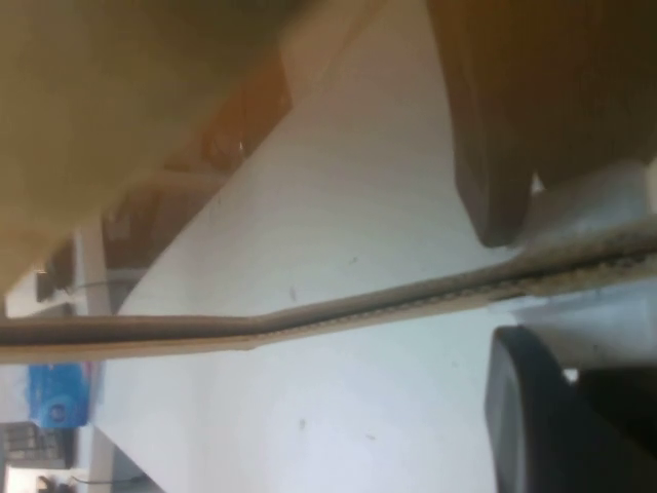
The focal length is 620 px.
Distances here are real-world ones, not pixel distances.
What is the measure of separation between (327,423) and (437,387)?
106 millimetres

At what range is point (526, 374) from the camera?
0.308 ft

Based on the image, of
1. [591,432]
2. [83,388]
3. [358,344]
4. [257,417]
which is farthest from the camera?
[83,388]

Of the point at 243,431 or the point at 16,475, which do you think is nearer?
the point at 243,431

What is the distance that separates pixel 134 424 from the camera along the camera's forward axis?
28.32 inches

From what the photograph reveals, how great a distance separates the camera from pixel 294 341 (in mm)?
458

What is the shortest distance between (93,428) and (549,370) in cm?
88.2

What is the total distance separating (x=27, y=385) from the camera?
0.865 m

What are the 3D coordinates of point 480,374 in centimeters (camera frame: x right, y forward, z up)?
(8.1, 31.5, -6.1)

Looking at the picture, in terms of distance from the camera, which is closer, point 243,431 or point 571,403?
point 571,403

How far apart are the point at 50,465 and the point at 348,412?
2.487ft

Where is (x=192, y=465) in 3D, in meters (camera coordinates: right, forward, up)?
(-0.120, 0.584, -0.199)

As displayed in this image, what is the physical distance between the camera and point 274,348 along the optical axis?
0.479 meters

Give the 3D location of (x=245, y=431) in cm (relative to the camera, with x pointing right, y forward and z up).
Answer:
(-6.1, 50.6, -14.5)

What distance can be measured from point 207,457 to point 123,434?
0.237m

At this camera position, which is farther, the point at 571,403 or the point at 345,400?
the point at 345,400

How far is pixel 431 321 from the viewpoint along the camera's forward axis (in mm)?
346

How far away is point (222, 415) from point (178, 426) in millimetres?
100

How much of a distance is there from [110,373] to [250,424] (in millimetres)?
377

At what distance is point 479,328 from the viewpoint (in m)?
0.319

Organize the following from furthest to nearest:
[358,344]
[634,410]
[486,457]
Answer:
[358,344] > [486,457] > [634,410]

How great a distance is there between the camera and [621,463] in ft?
0.232

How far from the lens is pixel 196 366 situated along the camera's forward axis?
59.2 cm
